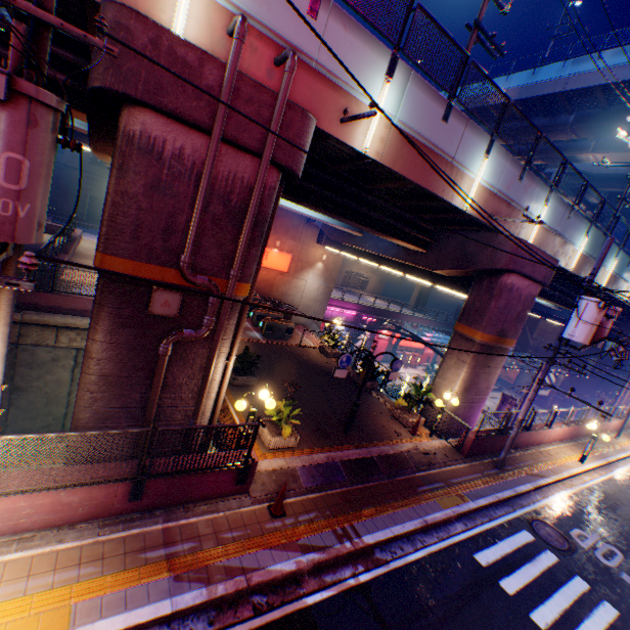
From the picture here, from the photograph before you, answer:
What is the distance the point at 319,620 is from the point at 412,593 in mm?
2457

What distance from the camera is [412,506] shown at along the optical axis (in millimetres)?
9979

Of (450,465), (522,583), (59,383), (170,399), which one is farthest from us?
(59,383)

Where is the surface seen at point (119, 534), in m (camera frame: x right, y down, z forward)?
(-3.88, 4.34, 6.61)

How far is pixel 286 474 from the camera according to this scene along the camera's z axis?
30.8 ft

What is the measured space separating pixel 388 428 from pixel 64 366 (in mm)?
14638

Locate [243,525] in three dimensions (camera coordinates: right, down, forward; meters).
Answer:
(-1.64, 4.84, 7.65)

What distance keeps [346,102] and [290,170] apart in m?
2.73

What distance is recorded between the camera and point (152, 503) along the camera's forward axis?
285 inches

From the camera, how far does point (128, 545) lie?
6.46 metres

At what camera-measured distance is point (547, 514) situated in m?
12.1

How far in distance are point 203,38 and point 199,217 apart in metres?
3.58

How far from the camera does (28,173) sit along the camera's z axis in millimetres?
3445

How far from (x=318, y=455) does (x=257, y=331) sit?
440 inches

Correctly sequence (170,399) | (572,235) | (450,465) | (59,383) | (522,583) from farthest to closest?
(572,235) → (59,383) → (450,465) → (522,583) → (170,399)

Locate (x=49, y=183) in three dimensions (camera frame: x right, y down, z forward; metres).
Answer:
(-2.99, -1.49, 3.72)

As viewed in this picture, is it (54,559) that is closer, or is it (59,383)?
(54,559)

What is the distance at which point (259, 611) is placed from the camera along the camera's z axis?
6.26 m

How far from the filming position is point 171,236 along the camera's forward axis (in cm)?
689

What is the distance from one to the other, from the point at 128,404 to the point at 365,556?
6786mm

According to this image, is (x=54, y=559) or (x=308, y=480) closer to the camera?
(x=54, y=559)

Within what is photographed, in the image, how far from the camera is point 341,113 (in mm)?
8473

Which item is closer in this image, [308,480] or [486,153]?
[308,480]
